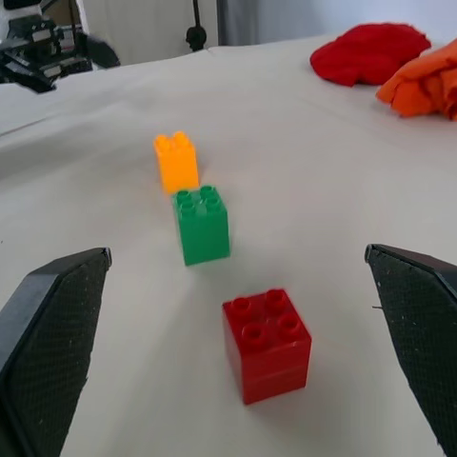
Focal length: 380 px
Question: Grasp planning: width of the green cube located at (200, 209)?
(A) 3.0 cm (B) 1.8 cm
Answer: A

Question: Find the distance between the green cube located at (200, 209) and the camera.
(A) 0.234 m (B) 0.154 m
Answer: A

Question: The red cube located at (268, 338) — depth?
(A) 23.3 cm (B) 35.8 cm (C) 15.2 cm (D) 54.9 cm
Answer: C

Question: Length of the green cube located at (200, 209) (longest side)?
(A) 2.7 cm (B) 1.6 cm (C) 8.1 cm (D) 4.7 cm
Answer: D

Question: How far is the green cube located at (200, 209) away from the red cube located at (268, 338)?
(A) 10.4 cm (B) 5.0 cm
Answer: A

